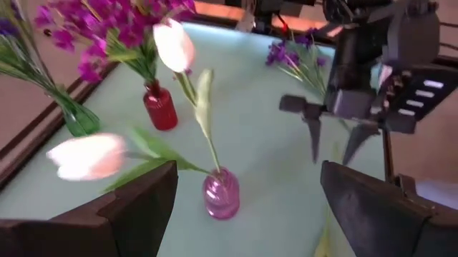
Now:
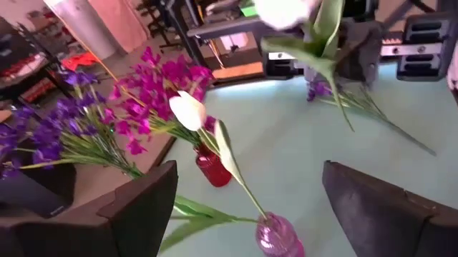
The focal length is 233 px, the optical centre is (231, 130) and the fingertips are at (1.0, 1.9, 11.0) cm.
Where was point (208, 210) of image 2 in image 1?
[172, 154]
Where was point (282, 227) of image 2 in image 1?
[231, 182]
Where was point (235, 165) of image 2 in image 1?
[206, 119]
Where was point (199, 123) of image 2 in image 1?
[183, 66]
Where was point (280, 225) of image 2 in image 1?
[230, 181]
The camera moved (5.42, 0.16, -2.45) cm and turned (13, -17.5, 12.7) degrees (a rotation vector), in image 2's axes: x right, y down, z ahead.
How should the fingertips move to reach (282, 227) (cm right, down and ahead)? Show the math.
In image 1: (231, 182)
Lens distortion: small
Corrected for the turn = (231, 182) rotated by (-13, 17.5, -12.7) degrees = (327, 236)
Shift in x = 327 − 282 = 45 px
Pixels from centre = 327 − 231 = 96 px
Depth = (focal length × move right − pixels from centre × move ahead) / shift = (233 × 5.42 − 96 × (-2.45)) / 45 = (1262.86 − (-235.2)) / 45 = 1498.06 / 45 = 33.3 cm
Right of the camera ≈ 7.4 cm
Down from the camera ≈ 14.0 cm
Offset = (right, down, depth) − fingertips = (7.4, 14.0, 33.3) − (1.0, 1.9, 11.0) = (6.4, 12.1, 22.3) cm
Would the fingertips close on that exact spot? no
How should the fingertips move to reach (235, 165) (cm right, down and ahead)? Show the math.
In image 1: (206, 119)
Lens distortion: small
Corrected for the turn = (206, 119) rotated by (-13, 17.5, -12.7) degrees = (282, 170)
Shift in x = 282 − 235 = 47 px
Pixels from centre = 282 − 231 = 51 px
Depth = (focal length × move right − pixels from centre × move ahead) / shift = (233 × 5.42 − 51 × (-2.45)) / 47 = (1262.86 − (-124.95)) / 47 = 1387.81 / 47 = 29.5 cm
Right of the camera = (x − centre x) × depth / focal length = (235 − 231) × 29.5 / 233 = 0.5 cm
Down from the camera = (y − centre y) × depth / focal length = (165 − 130) × 29.5 / 233 = 4.4 cm
Offset = (right, down, depth) − fingertips = (0.5, 4.4, 29.5) − (1.0, 1.9, 11.0) = (-0.5, 2.5, 18.5) cm
Would the fingertips close on that exact spot? no
